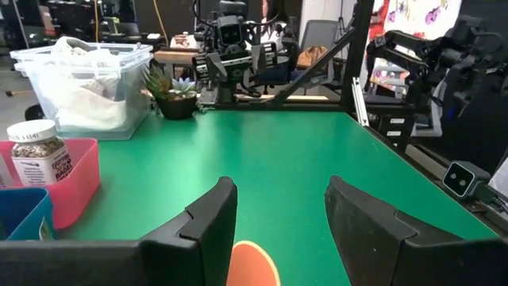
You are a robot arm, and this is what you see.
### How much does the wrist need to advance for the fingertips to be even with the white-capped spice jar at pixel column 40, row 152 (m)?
0.204 m

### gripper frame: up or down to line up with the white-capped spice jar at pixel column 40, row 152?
down

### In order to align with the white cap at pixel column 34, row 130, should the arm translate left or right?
left

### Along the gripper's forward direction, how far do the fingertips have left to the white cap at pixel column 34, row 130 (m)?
0.209 m

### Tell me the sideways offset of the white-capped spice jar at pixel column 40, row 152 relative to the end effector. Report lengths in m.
left by 0.285 m

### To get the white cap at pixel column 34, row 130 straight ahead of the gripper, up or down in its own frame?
down

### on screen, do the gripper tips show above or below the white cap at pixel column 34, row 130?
below

